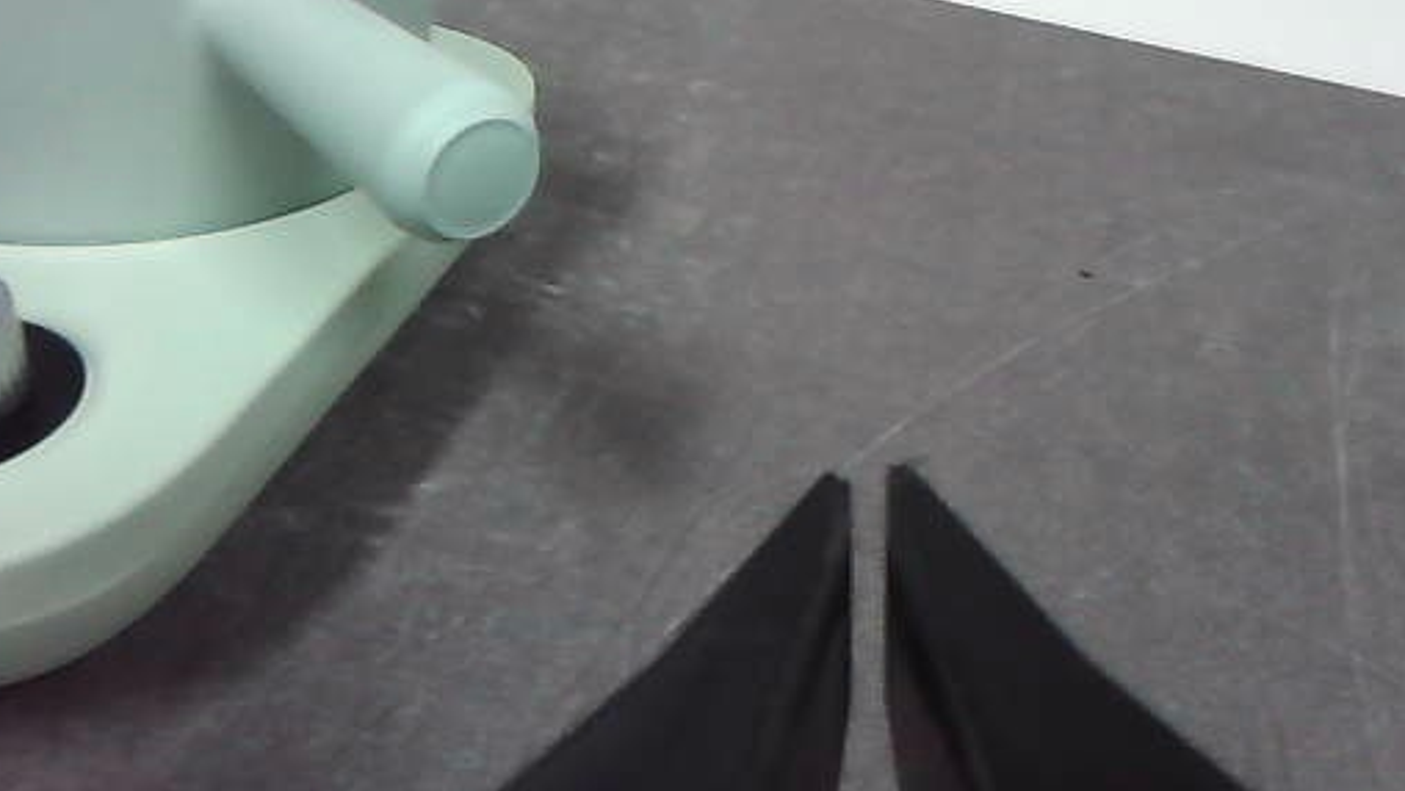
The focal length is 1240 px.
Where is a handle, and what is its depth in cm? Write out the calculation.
Location: (432, 136)
Edges: (313, 146), (414, 36)
Span in the image = √((414 - 313)² + (146 - 36)²) = 149 px
Physical span ≈ 2.8 cm
Distance from the camera = focal length · physical span / span in the image = 1240 · 2.8 / 149 = 23.3 cm
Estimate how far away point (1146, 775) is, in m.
0.072
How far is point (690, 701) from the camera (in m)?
0.080
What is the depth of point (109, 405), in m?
0.235
